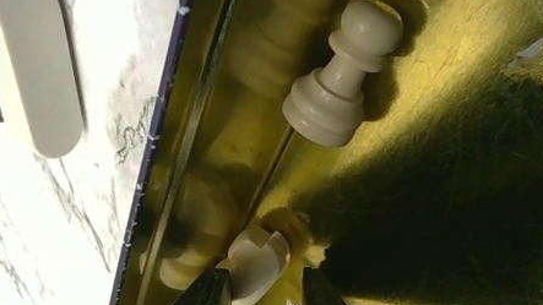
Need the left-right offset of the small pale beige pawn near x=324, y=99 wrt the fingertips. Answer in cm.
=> Compared with the fingertips, the small pale beige pawn near x=324, y=99 sits off to the side by 1.3 centimetres right.
